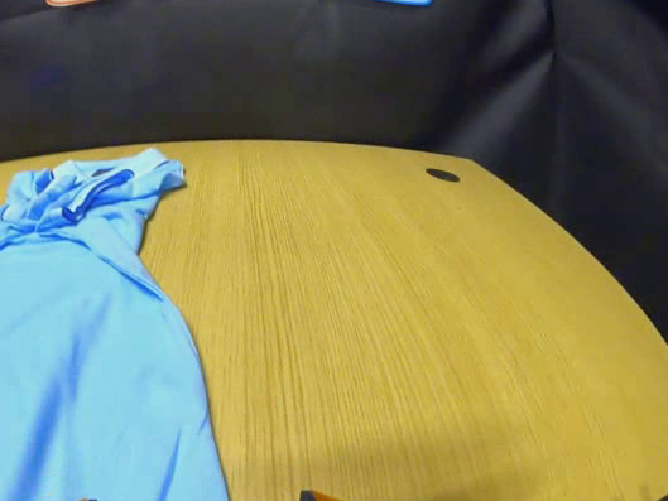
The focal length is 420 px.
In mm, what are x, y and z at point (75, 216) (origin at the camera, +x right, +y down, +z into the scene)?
(-248, -50, 341)

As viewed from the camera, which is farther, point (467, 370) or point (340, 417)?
point (467, 370)

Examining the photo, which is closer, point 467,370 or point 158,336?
point 158,336

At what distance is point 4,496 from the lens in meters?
0.11

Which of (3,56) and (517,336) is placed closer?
(517,336)

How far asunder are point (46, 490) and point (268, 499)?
0.368 ft

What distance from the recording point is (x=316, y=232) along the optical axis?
390 mm

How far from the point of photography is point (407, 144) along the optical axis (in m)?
0.76

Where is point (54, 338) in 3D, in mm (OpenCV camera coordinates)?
(-176, 59, 206)

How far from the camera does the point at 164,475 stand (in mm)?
150

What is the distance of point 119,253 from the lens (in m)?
0.29

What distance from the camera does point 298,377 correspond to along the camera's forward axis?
0.736 feet

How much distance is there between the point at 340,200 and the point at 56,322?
0.34 metres

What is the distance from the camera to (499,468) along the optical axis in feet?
0.62

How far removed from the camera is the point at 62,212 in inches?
12.42

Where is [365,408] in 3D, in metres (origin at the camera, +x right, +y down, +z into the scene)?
(0.022, 0.098, 0.214)

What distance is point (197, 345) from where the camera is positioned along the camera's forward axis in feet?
0.76

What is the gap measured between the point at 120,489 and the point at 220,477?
5.0cm

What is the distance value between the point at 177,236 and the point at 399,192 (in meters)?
0.30

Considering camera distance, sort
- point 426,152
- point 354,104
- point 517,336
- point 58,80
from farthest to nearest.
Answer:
1. point 426,152
2. point 354,104
3. point 58,80
4. point 517,336

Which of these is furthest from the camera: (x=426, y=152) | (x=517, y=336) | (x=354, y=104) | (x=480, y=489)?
(x=426, y=152)

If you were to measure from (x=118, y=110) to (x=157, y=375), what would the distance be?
1.886 feet

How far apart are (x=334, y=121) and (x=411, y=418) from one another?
1.996ft
